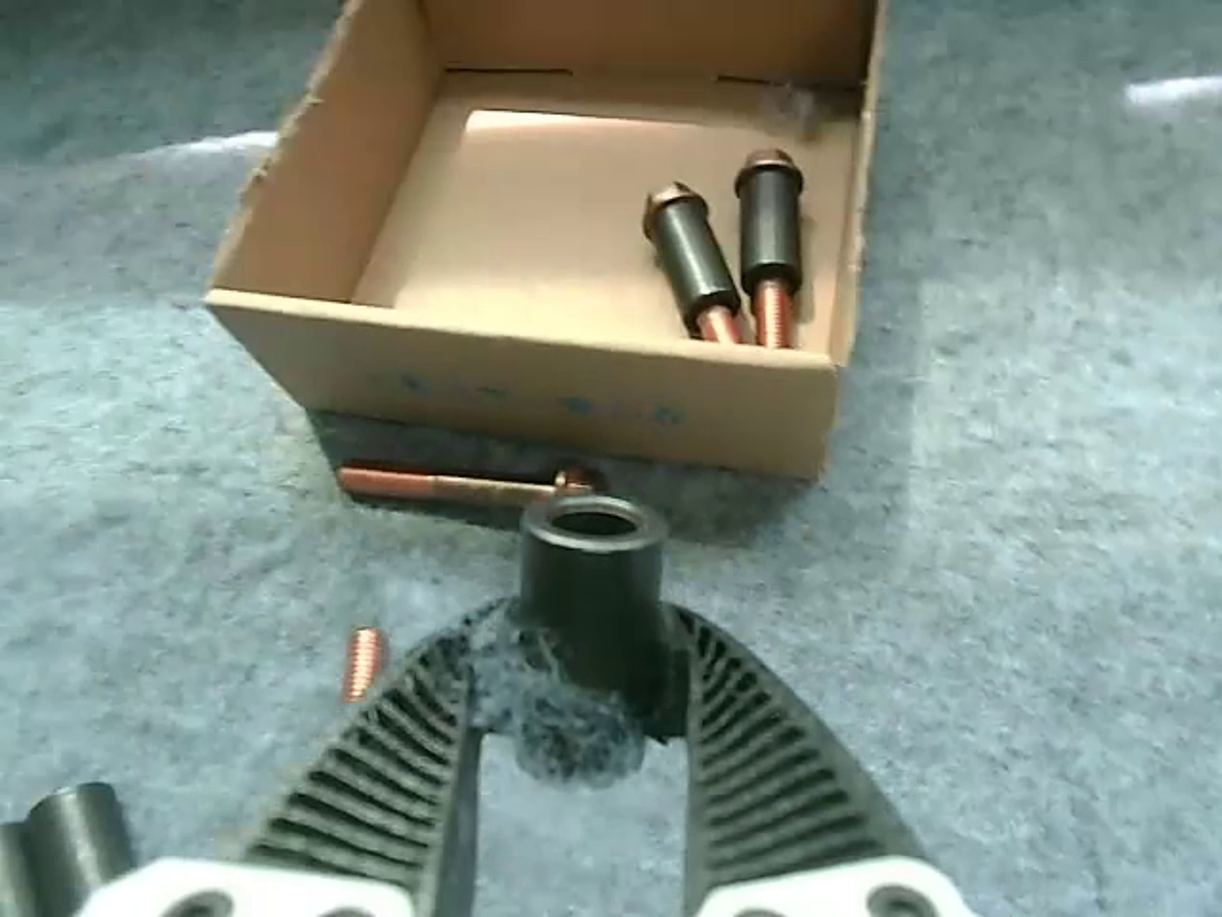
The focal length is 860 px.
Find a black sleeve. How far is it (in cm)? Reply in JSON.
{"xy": [594, 583], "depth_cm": 10.2}
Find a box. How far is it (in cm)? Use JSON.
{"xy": [518, 381], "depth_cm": 21.1}
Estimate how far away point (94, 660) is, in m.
0.23
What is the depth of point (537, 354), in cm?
19.7
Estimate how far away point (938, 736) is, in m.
0.19
